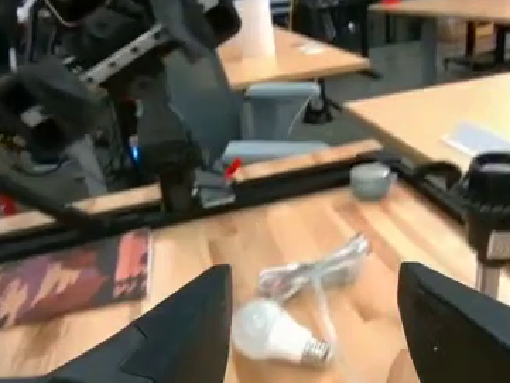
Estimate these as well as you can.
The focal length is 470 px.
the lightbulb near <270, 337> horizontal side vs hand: left
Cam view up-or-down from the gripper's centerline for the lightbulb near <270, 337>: down
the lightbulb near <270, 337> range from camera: 434 mm
